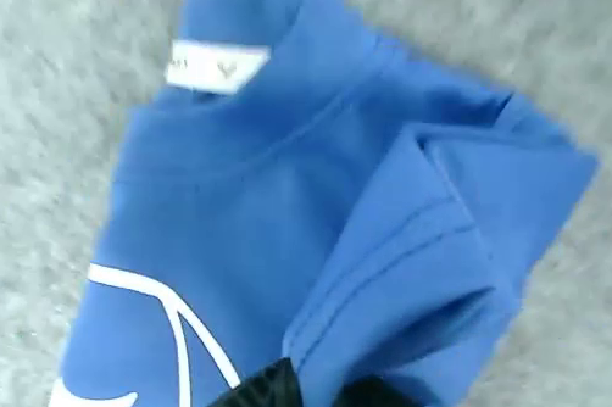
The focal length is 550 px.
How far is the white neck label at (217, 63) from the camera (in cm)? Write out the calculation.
Physical size ~ 1.3 cm
Endpoints: (214, 93), (219, 45)
Size in the image = sqrt((219 - 214)**2 + (93 - 45)**2) = 48 px
Depth = focal length * physical size / size in the image = 550 * 1.3 / 48 = 14.9 cm
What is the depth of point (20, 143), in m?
0.183
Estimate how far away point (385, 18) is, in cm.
16.3
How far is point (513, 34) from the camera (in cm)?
15.9
